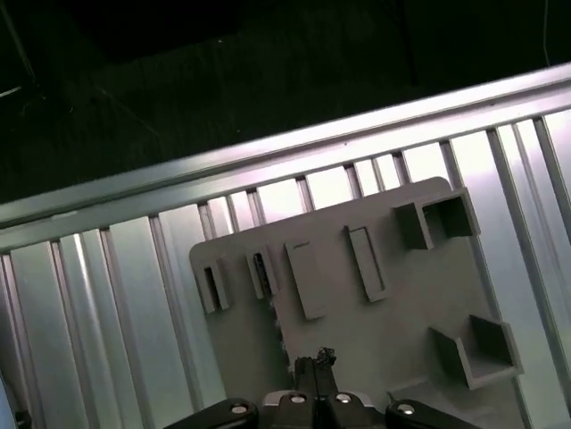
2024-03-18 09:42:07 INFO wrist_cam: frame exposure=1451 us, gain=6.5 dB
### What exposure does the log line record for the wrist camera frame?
The log line records an exposure of 1451 us.

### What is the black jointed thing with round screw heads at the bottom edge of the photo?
It is the gripper belonging to the robot or hand-held device that carries the camera.

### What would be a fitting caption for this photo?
Grey moulded panel on ribbed metal

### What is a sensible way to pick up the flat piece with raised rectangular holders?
Grip a raised wall and lift gently

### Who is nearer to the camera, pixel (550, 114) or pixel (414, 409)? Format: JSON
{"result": "pixel (414, 409)"}

